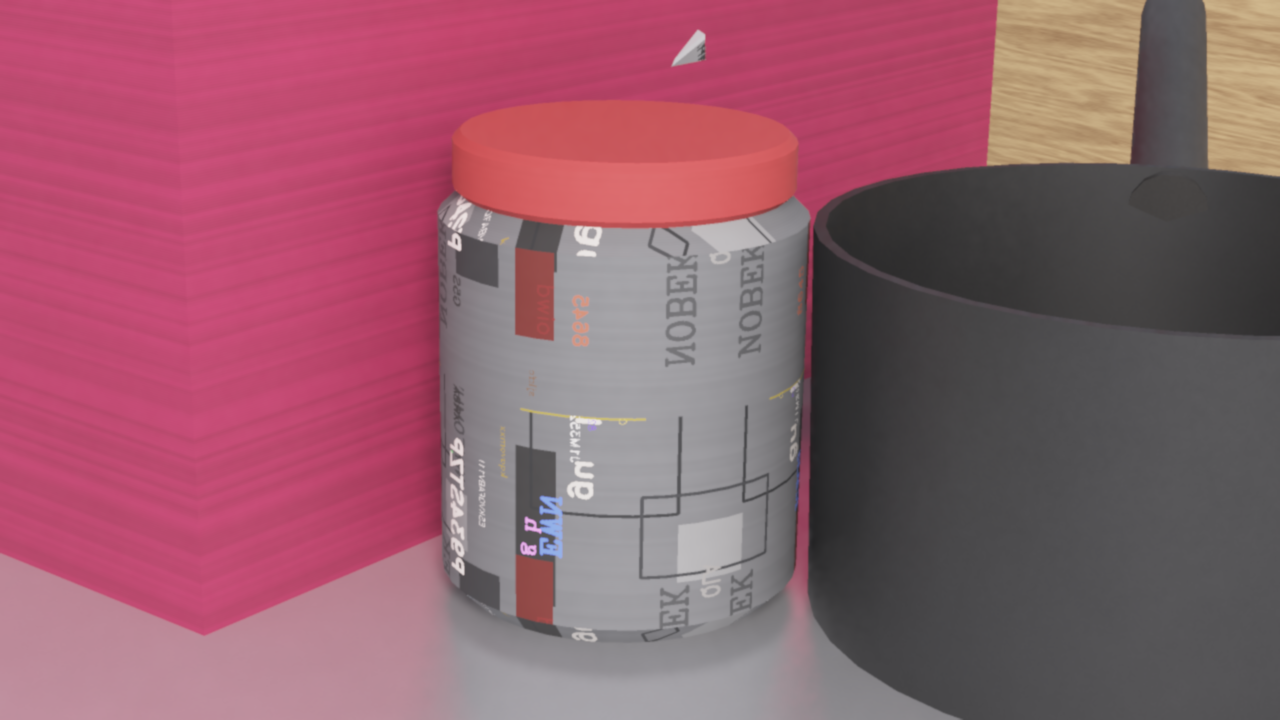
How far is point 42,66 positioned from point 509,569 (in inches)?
6.29

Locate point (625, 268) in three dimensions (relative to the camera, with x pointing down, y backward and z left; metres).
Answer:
(-0.020, -0.451, 0.003)

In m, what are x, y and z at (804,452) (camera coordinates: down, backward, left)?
(0.028, -0.614, -0.050)

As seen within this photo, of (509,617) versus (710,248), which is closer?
(710,248)

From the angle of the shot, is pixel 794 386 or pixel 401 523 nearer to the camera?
pixel 794 386

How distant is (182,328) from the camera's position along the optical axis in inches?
18.23

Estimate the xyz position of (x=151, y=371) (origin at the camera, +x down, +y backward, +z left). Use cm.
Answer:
(0.3, -47.4, 11.4)

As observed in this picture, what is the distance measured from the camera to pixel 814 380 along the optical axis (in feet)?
1.604

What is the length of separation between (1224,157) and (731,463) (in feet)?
2.367

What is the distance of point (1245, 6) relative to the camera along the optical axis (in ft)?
3.571

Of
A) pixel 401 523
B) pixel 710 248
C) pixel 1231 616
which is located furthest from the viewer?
pixel 401 523

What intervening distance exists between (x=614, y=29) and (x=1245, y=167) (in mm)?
637

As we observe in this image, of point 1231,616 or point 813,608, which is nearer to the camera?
point 1231,616

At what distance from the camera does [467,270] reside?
0.470 metres

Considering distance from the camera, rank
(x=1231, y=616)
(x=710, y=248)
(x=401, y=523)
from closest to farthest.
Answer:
1. (x=1231, y=616)
2. (x=710, y=248)
3. (x=401, y=523)

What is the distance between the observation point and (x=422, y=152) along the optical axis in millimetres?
512

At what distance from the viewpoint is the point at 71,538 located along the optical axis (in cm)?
50.9

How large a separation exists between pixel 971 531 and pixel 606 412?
0.086m

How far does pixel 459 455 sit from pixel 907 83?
277 mm

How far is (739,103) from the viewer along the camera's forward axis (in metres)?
0.620

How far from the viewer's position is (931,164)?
2.372 feet

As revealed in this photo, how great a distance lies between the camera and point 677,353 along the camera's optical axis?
459mm

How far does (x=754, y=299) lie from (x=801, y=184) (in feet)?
0.650
